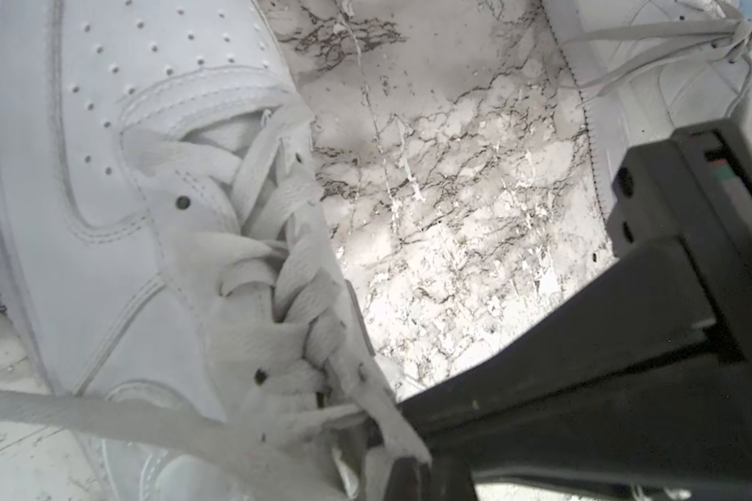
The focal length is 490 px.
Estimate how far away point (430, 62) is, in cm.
29.0
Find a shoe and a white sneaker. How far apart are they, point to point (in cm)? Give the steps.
Shoe: at (146, 193), depth: about 13.5 cm
White sneaker: at (660, 63), depth: about 32.1 cm
Offset in the image plane: about 24.8 cm
Depth offset = 32.1 - 13.5 = 18.6 cm
Total distance = sqrt(offset in the image plane^2 + depth offset^2) = sqrt(24.8^2 + 18.6^2) = 31.0 cm
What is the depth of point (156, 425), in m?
0.121
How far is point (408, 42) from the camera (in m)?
0.280
